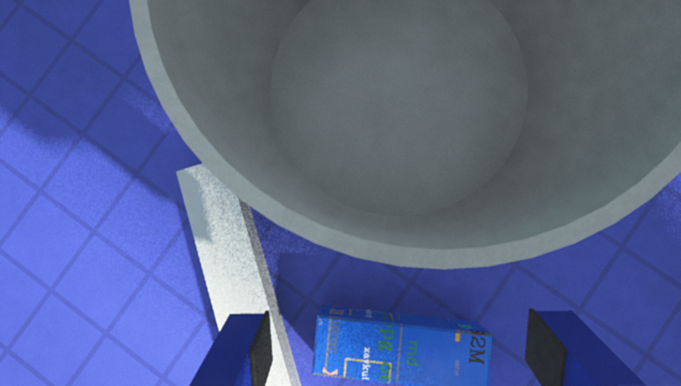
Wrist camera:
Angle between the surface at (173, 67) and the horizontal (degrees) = 86
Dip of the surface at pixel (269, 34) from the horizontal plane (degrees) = 83
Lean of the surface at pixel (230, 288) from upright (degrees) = 90
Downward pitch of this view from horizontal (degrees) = 85
